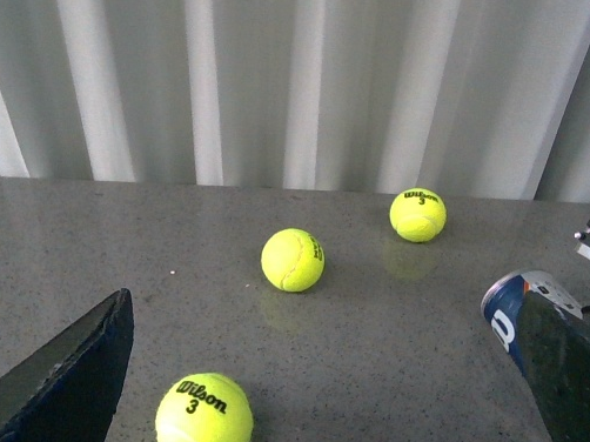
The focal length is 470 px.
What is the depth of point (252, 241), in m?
0.592
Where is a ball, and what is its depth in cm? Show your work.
Location: (205, 424)
Edge pixels: (156, 431), (252, 418)
Apparent size = sqrt((252 - 156)^2 + (431 - 418)^2) = 97 px
Real size: about 6.7 cm
Distance from the camera = focal length * real size / apparent size = 470 * 6.7 / 97 = 32.5 cm
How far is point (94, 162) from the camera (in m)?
0.692
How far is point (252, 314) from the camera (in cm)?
48.0
